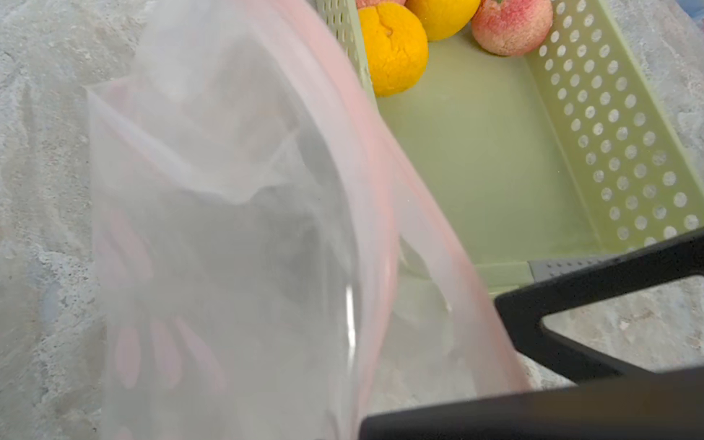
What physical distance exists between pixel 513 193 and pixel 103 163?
0.945 ft

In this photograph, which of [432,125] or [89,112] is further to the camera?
[432,125]

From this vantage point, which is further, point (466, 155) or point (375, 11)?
point (466, 155)

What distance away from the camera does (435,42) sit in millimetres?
420

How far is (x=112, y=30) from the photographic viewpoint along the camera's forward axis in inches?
13.22

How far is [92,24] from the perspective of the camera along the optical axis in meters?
0.334

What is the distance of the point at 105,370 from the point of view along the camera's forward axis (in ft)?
0.827

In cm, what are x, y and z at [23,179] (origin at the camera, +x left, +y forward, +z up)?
(19.2, 27.8, 2.3)

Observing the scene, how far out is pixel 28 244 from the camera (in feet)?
0.869

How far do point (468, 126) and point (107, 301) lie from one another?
11.11 inches

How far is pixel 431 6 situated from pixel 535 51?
11.4 centimetres

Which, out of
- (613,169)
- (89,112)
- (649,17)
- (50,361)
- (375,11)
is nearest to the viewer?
(50,361)

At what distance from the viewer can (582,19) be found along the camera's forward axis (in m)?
0.385

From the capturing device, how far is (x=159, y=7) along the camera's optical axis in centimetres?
35.0

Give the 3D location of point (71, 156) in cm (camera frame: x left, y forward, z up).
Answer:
(17.2, 29.1, 3.7)

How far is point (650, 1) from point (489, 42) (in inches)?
10.76

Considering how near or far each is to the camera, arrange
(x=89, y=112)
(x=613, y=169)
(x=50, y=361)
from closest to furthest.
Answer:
(x=50, y=361) → (x=89, y=112) → (x=613, y=169)

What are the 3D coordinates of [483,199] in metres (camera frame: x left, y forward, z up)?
(-0.097, 0.363, 0.015)

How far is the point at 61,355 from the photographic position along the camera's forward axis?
24.9cm

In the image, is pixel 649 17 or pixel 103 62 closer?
pixel 103 62

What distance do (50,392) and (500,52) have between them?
39.3 cm

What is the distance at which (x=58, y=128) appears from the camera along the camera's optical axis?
0.296 metres

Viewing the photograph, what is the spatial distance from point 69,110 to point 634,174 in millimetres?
388
